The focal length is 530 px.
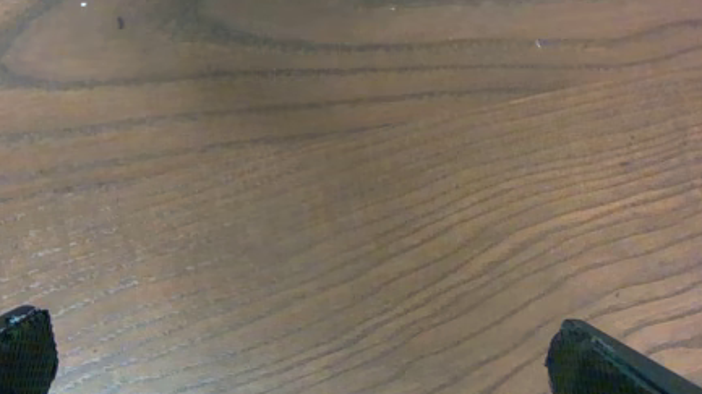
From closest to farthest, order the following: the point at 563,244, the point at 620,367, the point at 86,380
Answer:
the point at 620,367
the point at 86,380
the point at 563,244

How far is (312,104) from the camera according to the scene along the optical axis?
0.27m

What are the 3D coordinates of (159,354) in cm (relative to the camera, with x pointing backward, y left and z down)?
(-24.1, 8.9, 7.3)

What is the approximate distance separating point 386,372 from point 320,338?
3.7 centimetres

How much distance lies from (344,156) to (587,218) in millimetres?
140

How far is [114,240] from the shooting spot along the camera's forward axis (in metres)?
0.24

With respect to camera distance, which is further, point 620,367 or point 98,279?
point 98,279

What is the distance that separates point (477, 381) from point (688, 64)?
0.757 feet

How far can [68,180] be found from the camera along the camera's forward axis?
0.24 meters

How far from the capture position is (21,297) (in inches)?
8.99

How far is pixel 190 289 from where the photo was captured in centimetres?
24.7

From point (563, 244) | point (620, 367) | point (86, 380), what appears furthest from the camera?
point (563, 244)

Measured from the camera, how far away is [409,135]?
11.16 inches

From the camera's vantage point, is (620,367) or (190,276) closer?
(620,367)

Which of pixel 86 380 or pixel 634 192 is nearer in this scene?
pixel 86 380

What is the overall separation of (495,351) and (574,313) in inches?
1.96

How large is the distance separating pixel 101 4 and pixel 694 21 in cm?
35.0

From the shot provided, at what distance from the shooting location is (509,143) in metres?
0.30

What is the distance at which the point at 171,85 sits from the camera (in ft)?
0.84

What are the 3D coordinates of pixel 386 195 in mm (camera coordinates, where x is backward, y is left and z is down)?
(-277, -18, -1)

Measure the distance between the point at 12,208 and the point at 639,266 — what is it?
12.88 inches

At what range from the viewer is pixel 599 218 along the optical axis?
30.6 cm

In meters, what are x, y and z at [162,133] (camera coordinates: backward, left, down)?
(-0.251, 0.093, -0.031)
